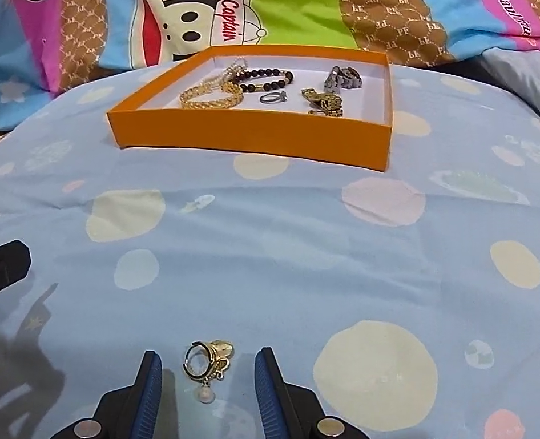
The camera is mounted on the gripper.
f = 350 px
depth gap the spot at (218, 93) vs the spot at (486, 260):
7 inches
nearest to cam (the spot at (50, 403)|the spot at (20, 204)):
the spot at (50, 403)
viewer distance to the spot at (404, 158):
9 inches
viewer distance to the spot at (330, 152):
9 inches
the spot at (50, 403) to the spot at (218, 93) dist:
12 inches
